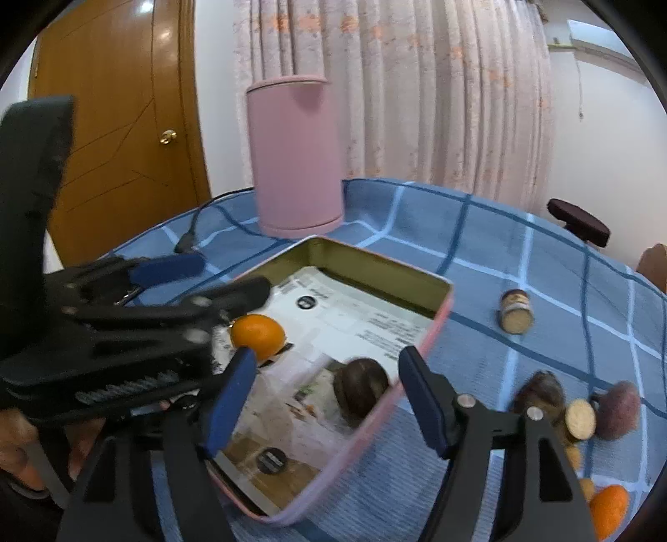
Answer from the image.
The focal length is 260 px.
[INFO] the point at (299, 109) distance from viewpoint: 26 centimetres
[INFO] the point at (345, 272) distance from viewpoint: 26 centimetres
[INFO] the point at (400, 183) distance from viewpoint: 38 centimetres
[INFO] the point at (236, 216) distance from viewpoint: 41 centimetres
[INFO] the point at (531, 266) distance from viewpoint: 25 centimetres
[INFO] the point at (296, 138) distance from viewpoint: 28 centimetres
